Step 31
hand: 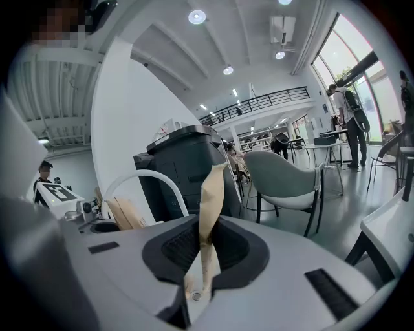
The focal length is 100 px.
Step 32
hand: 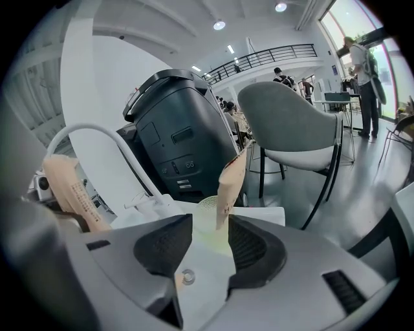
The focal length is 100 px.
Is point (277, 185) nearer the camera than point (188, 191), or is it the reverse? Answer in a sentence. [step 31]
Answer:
Of point (277, 185) and point (188, 191), the shallower in depth is point (277, 185).
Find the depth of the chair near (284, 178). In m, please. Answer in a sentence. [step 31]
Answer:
The chair near (284, 178) lies at roughly 0.391m from the camera.
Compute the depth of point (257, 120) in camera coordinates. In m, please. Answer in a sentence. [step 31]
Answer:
The z-distance from the camera to point (257, 120) is 4.782m.
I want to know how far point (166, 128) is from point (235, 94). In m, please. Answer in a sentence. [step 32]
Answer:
As the crow flies, point (166, 128) to point (235, 94) is 5.354m.
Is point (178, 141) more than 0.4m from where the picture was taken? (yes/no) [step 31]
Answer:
Yes.
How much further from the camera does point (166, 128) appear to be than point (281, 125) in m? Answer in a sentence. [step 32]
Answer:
The extra depth of point (166, 128) over point (281, 125) is 0.189m.
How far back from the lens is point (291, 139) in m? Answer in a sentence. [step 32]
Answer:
The camera is separated from point (291, 139) by 0.281m.
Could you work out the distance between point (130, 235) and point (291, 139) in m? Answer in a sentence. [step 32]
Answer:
The Euclidean distance from point (130, 235) to point (291, 139) measures 0.443m.
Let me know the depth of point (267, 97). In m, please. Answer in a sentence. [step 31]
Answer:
Along the camera's viewing axis, point (267, 97) is 4.122m out.
